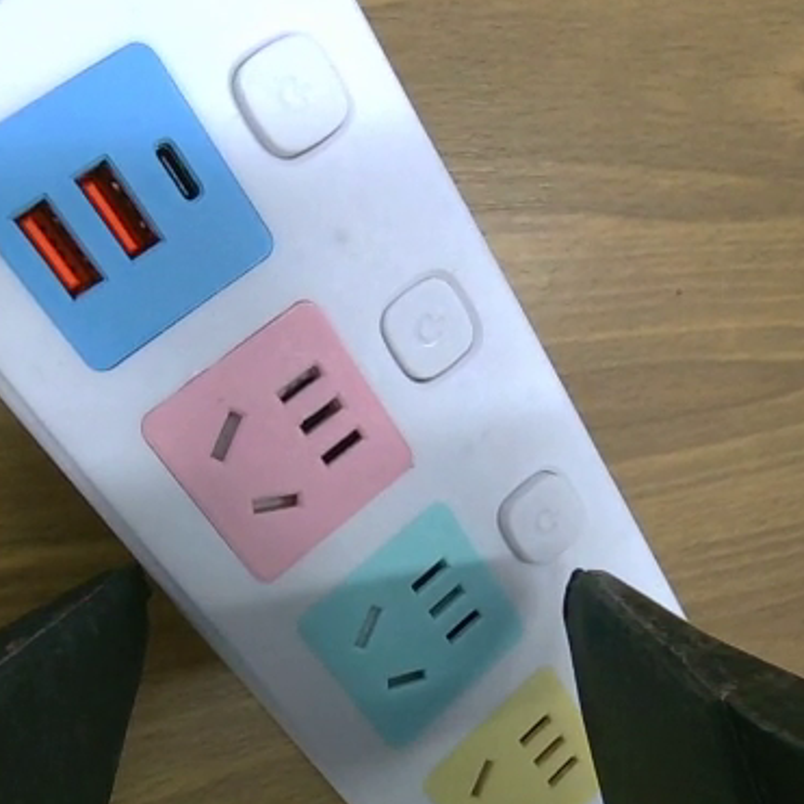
Turning the picture 90 degrees clockwise into portrait, which half would hold the power strip, the bottom or top?
=> Top
Suppose a light puff of air blows the plug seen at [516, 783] slightly toward the camera's left. Do the plug and the power strip end up closer together or further apart?
=> Closer together
In a top-to-bottom list of what's in the photo, would the power strip be placed after the plug?
=> No
